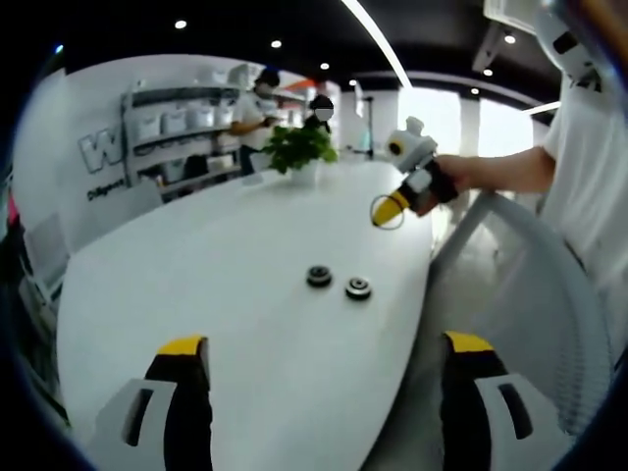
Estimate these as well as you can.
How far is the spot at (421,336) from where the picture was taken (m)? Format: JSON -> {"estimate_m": 0.258}
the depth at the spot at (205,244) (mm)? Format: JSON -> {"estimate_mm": 480}
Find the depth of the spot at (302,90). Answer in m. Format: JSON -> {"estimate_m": 3.015}
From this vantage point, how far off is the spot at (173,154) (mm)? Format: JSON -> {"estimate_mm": 2001}
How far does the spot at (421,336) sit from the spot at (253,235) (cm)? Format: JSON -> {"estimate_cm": 43.7}
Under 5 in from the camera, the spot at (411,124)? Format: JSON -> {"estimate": false}
